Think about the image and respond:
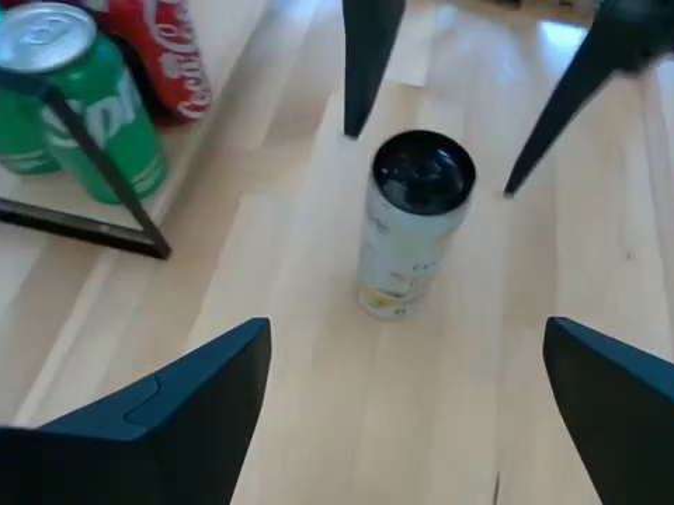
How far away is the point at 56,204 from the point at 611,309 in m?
0.443

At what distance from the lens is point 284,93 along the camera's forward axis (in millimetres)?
465

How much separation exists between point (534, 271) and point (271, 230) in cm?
22.6

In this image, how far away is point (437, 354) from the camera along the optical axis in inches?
13.55

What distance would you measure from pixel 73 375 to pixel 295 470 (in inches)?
6.84

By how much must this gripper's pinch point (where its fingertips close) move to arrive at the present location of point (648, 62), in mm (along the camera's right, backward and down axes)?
(108, -64, -96)

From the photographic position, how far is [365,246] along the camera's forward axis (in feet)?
0.927

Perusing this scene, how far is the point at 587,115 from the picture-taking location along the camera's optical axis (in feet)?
1.520

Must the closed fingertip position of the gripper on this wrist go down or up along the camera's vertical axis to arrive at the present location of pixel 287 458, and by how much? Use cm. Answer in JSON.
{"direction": "down", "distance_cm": 12.0}

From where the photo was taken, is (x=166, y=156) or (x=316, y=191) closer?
(x=166, y=156)

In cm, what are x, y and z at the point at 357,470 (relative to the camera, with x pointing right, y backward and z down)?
(1.4, -30.6, 14.9)

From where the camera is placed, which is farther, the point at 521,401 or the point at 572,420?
the point at 521,401

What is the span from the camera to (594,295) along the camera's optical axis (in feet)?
1.210

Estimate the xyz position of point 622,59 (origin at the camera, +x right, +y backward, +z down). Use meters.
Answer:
(0.106, -0.163, -0.072)

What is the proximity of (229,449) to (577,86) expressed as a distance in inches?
7.01

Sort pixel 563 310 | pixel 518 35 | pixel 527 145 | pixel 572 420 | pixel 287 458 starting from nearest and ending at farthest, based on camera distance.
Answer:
pixel 572 420 → pixel 527 145 → pixel 287 458 → pixel 563 310 → pixel 518 35

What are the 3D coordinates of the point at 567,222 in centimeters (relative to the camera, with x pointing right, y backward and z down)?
(21.0, -40.1, -2.7)

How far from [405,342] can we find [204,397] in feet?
0.945

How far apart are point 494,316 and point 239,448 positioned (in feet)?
1.008

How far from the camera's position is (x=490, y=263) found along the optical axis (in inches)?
15.00

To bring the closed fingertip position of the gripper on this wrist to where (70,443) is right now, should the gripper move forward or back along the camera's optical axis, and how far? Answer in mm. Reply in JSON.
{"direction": "back", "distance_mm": 62}

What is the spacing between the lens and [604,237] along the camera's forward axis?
39.5 centimetres

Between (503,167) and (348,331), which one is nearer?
(348,331)

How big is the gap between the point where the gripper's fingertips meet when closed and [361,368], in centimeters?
23.9

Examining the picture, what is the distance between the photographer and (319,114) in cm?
45.3

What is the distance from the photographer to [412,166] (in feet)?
0.774

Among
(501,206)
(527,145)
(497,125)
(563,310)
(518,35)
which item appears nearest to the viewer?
(527,145)
